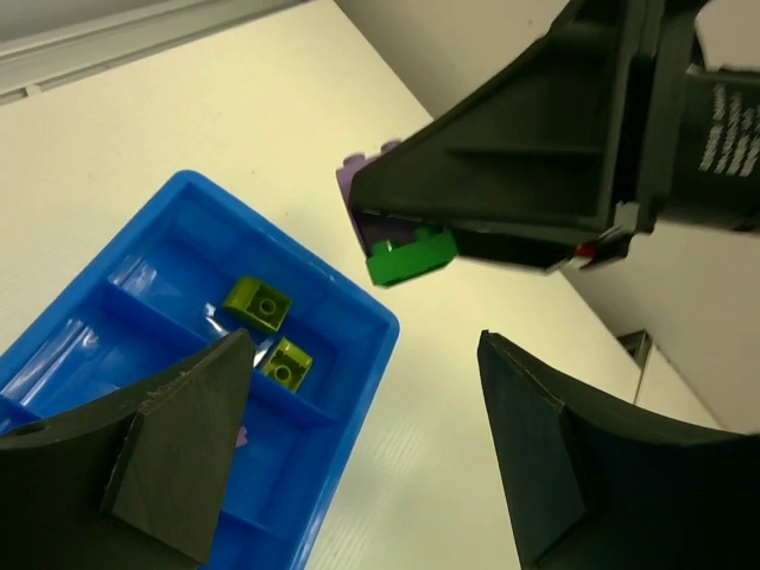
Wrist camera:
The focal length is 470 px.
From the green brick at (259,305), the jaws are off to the right as seen in the photo.
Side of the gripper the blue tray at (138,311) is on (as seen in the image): left
